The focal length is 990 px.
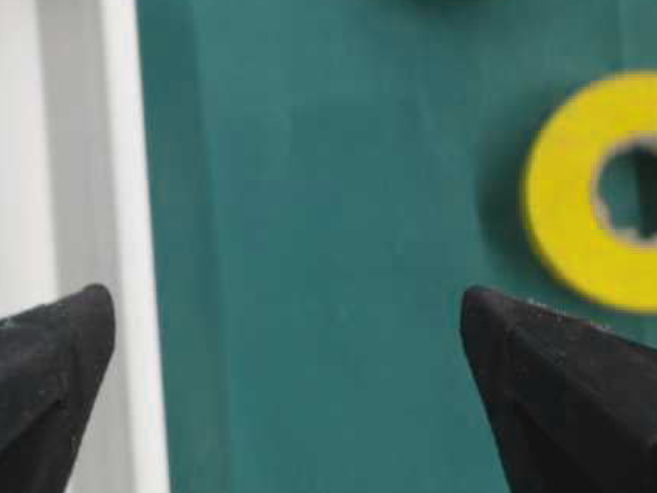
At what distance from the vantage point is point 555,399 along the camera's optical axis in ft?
0.412

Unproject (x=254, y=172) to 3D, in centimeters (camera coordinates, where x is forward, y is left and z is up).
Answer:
(33.1, 2.5, 2.5)

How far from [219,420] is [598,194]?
0.146m

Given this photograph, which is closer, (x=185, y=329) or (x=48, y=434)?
(x=48, y=434)

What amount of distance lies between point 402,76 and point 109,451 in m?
0.159

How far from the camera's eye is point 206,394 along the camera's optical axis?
12.89 inches

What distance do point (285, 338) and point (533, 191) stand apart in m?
0.093

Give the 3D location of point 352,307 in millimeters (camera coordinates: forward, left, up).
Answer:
(328, -8, -20)

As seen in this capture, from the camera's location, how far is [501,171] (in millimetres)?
330

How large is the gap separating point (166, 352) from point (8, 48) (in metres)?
0.117

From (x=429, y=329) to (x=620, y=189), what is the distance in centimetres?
7.7

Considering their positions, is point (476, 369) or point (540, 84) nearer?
point (476, 369)

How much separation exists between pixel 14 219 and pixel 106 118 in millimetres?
57

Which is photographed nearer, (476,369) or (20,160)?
(476,369)

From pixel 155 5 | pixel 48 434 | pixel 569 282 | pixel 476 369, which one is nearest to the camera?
pixel 48 434

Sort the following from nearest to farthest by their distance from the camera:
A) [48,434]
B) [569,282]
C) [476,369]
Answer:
[48,434] < [476,369] < [569,282]

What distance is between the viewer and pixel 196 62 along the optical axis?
1.094 ft

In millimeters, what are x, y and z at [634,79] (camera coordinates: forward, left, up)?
(311, -95, 52)

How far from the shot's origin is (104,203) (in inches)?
12.56

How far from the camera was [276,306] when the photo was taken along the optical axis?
329mm

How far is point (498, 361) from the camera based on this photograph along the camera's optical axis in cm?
14.8

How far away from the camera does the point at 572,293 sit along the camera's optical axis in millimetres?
327

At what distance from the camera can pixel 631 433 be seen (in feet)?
0.339
